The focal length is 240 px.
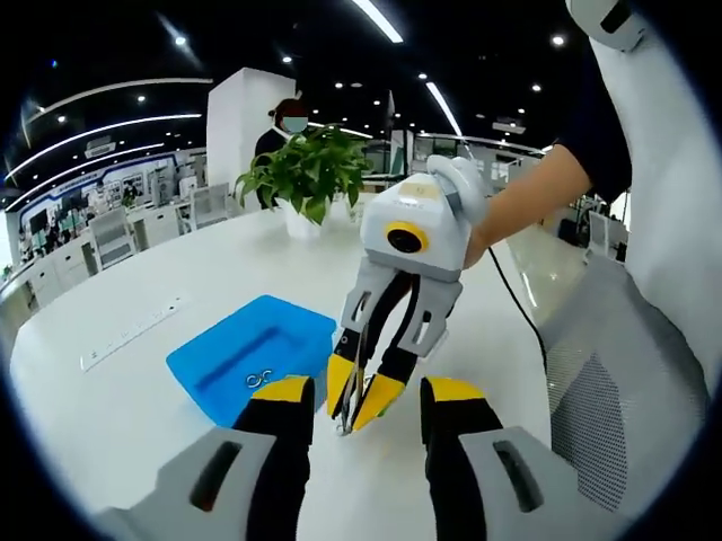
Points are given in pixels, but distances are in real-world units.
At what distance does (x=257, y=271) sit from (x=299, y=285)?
0.129 m

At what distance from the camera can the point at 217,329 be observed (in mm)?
234

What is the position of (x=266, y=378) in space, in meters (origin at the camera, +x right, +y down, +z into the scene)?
(-0.111, 0.120, 0.231)

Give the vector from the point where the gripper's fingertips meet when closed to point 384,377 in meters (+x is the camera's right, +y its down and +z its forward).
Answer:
(0.009, 0.013, 0.034)

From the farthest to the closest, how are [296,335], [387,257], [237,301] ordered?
[237,301] → [296,335] → [387,257]

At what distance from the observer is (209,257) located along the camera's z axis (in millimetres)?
557

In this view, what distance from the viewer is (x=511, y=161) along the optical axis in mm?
4527

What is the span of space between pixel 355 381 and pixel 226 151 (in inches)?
142.41

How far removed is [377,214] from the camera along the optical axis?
145 millimetres

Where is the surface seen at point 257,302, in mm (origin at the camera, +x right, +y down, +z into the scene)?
(-142, 41, 288)

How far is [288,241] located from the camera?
2.214 ft

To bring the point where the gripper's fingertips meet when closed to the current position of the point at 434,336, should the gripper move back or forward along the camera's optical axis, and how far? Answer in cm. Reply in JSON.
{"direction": "forward", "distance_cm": 4.2}

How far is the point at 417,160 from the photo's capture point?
5.236 m

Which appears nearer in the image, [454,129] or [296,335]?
[296,335]

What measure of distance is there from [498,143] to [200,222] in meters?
6.041

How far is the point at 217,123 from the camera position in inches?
99.88

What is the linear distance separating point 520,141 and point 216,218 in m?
6.386

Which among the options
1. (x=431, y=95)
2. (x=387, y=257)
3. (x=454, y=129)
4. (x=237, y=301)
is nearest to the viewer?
(x=387, y=257)

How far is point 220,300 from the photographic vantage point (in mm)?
372

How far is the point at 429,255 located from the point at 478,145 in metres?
6.066

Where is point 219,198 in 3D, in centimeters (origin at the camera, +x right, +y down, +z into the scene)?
(-162.8, -80.4, 220.4)

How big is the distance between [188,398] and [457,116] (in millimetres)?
6161

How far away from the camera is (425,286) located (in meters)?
0.175

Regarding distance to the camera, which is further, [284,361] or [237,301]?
[237,301]

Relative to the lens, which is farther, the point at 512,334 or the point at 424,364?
the point at 512,334

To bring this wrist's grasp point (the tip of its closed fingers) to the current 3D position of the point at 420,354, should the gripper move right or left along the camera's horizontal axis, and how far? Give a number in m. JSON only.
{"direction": "right", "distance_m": 0.034}

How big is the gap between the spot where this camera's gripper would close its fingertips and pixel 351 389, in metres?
0.047
